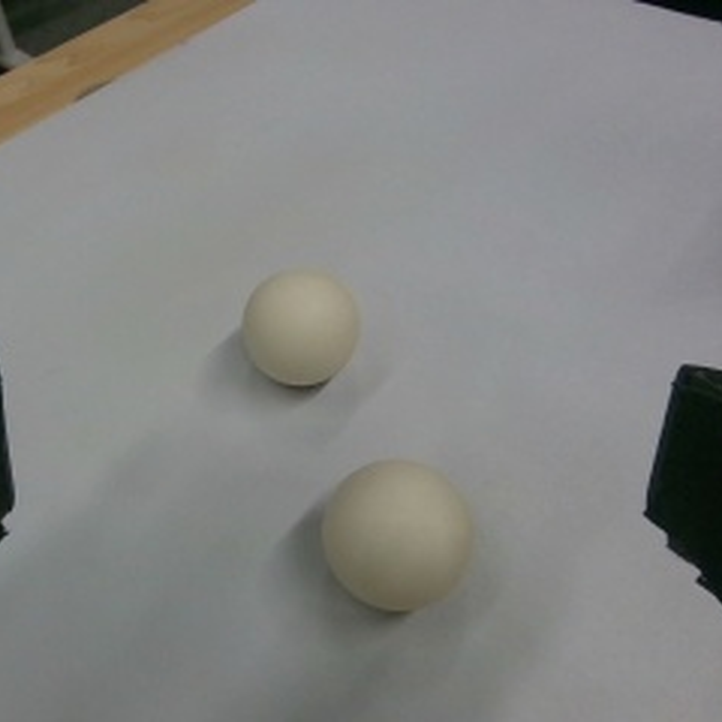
Grasp planning: width of the ping-pong ball at (398, 536)?
a) 3.7 cm
b) 2.1 cm
c) 6.5 cm
a) 3.7 cm
At what distance from the camera does the ping-pong ball at (398, 536) appear?
a) 16.1 cm
b) 24.7 cm
c) 10.5 cm
a) 16.1 cm
